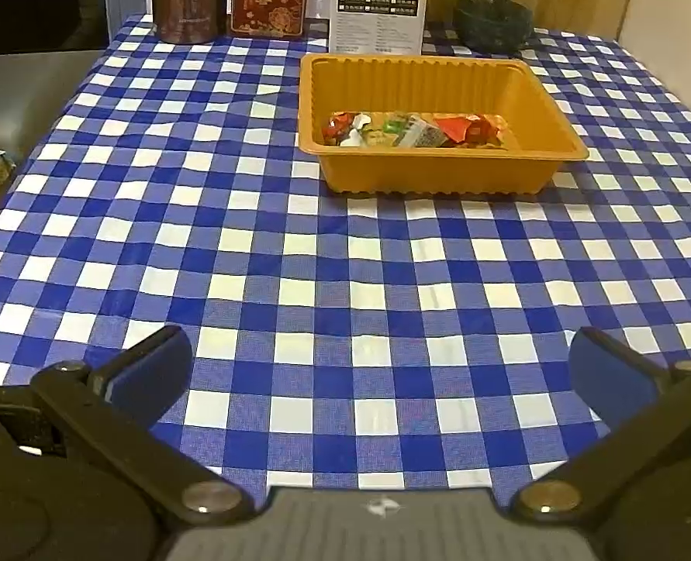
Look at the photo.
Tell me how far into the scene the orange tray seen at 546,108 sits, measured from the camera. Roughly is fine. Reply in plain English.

Close to 58 cm.

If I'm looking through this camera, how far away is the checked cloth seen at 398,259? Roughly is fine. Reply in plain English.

About 50 cm.

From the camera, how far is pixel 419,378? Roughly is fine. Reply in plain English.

The depth is 41 cm.

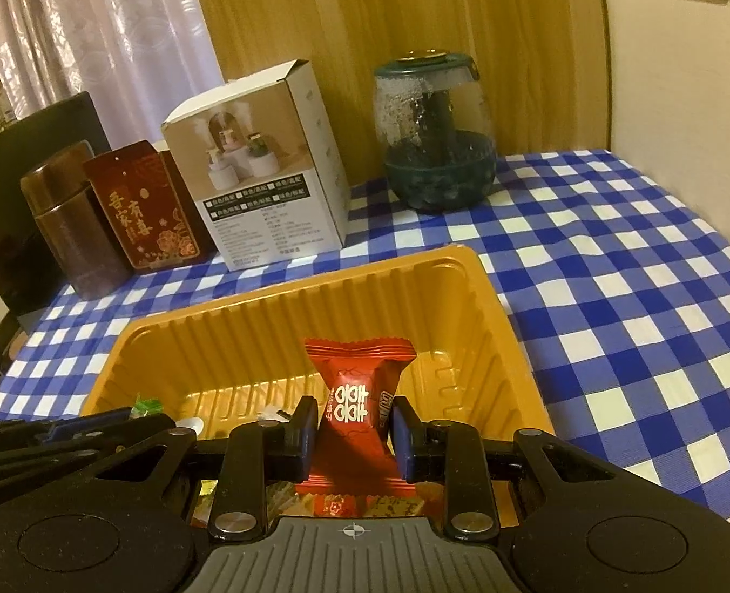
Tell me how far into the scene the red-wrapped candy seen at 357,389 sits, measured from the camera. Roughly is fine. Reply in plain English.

Close to 13 cm.

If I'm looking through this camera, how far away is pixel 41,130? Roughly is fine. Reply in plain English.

About 54 cm.

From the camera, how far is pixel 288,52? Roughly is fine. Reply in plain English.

The depth is 41 cm.

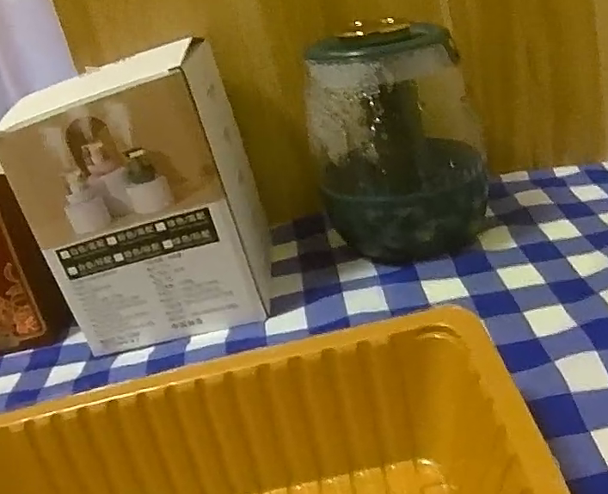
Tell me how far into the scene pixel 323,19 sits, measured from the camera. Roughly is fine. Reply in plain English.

Close to 51 cm.

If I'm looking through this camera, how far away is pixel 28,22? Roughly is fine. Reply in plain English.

About 124 cm.

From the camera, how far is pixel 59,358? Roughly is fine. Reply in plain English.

The depth is 47 cm.

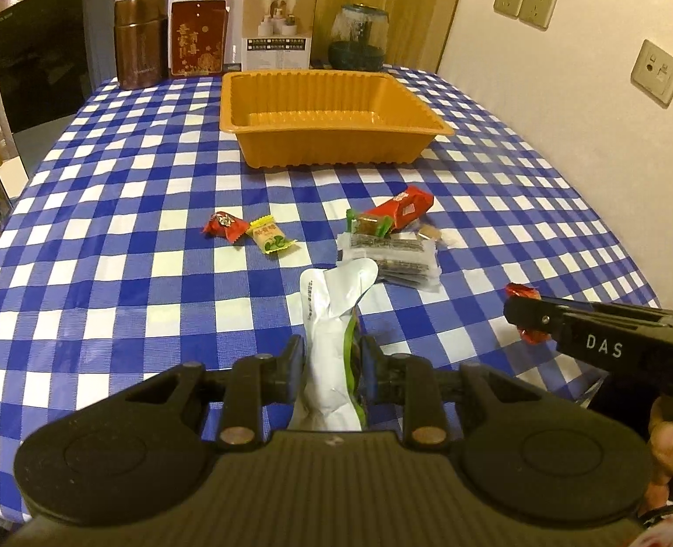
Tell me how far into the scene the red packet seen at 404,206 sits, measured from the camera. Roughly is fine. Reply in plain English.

Close to 31 cm.

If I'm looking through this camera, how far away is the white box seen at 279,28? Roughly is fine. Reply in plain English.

About 48 cm.

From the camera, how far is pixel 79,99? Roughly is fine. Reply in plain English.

The depth is 56 cm.

